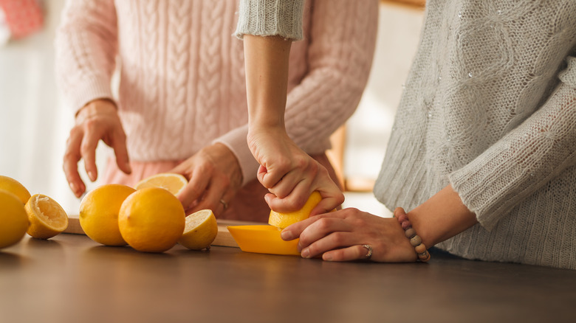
Compute the depth of the cut lemon half located at (295, 214) in camera coordinates. Use cm.
Close to 89.3 cm.
The point at (148, 65) further away than the point at (574, 15)?
Yes.
Estimate the distance that separates the beaded bracelet located at (412, 234) and the point at (574, 15). Use cm.
28.4 cm or so.
What's the depth to the point at (272, 99)? Use cm.
That's 90.9 cm.
